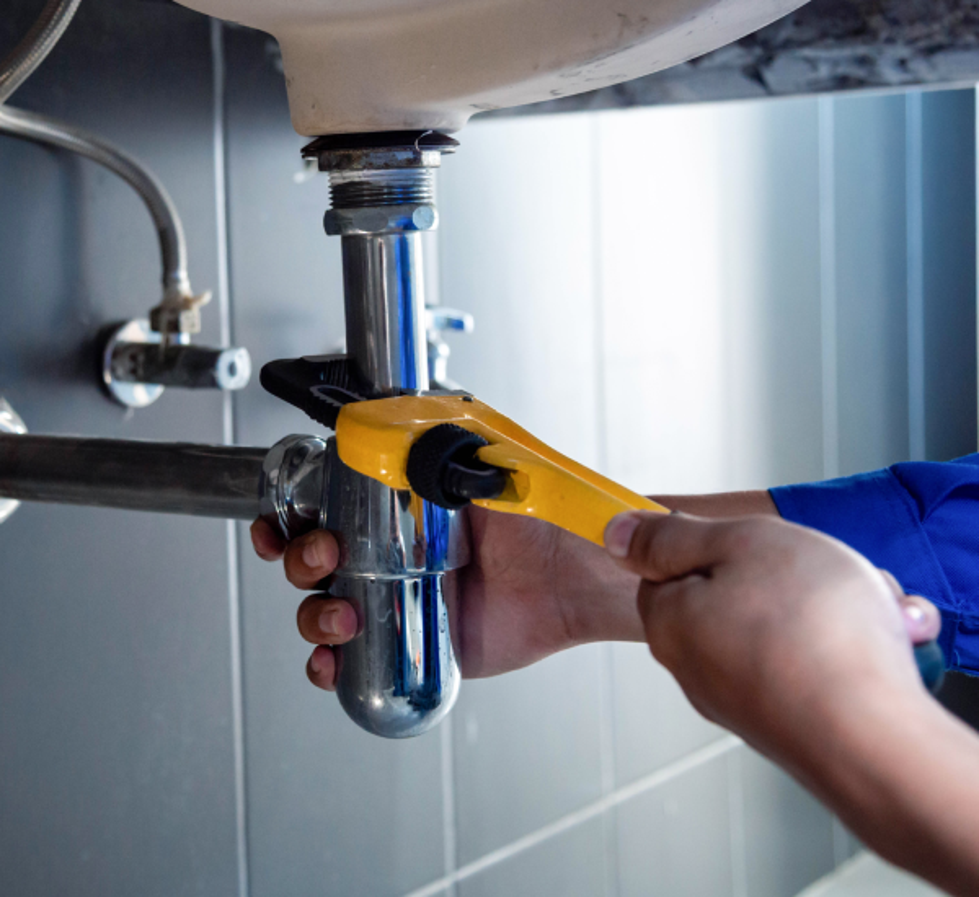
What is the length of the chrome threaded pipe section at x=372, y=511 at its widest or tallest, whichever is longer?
24.4 centimeters
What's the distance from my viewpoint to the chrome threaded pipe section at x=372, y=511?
64.9 centimeters
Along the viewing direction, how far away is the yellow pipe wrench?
60.9 centimeters
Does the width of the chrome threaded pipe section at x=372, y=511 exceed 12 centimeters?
no
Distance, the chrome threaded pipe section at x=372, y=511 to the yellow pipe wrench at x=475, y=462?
6.1 centimeters
